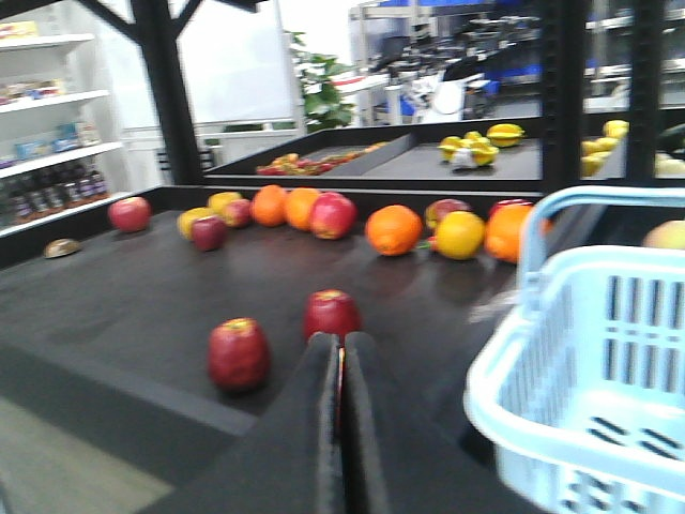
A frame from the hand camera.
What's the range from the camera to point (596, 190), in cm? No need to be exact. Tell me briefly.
From the lens, point (596, 190) is about 34cm away.
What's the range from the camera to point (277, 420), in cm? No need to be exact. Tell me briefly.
From the lens, point (277, 420) is about 8cm away.
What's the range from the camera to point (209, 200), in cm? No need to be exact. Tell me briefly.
From the lens, point (209, 200) is about 145cm away.
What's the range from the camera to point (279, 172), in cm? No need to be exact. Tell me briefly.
From the lens, point (279, 172) is about 176cm away.
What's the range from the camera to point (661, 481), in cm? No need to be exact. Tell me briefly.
From the lens, point (661, 481) is about 25cm away.
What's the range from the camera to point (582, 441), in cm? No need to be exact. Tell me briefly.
From the lens, point (582, 441) is about 27cm away.
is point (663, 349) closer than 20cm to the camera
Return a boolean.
false
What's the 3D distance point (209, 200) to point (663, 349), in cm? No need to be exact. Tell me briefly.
distance from point (209, 200) to point (663, 349) is roughly 119cm
